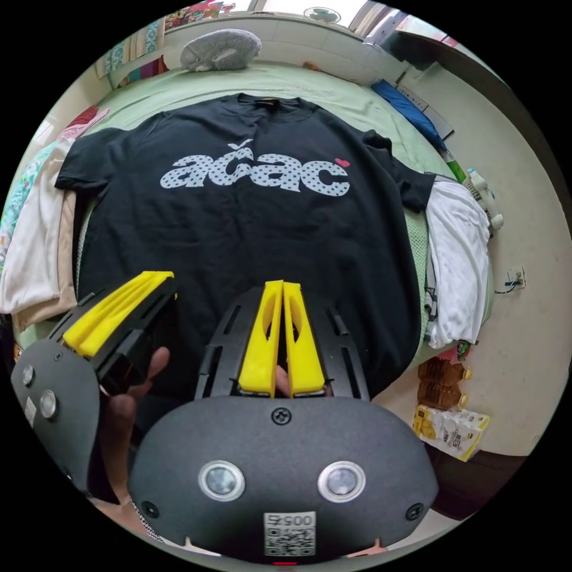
What depth does the camera see point [400, 402] at (inches)? Leave out the unit.

27.0

Now find how far point [316, 256] is from point [285, 268]. Measure in inches. Leave out the unit.

1.5

I need to know if point [179, 193] is closer than 3 inches to the camera.

Nope.

How far apart, point to point, are point [196, 288] and point [179, 193] (inches)? Leave out the unit.

5.2

Along the viewing direction, how far away is point [279, 265] (inches)? Leave out the unit.

6.9

Need depth of point [285, 268] from the camera. Measure in inches. Leave out the unit.

7.0

Camera-to-point [316, 256] range (inches)? Leave out the unit.

7.2

